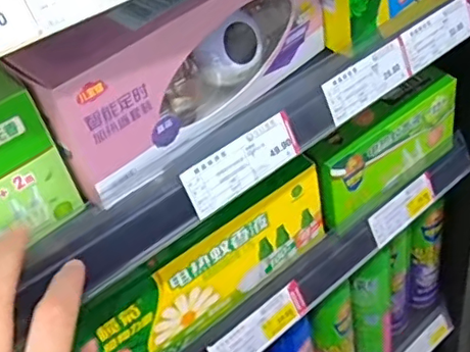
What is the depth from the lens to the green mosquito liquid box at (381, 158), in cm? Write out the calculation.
Opposite edges: (320, 191), (456, 89)
Real size across the line of sight ≈ 18.0 cm
Size in pixels = √((456 - 320)² + (191 - 89)²) = 170 px
Focal length ≈ 580 px
Depth = focal length × real size / size in pixels = 580 × 18.0 / 170 = 61.4 cm
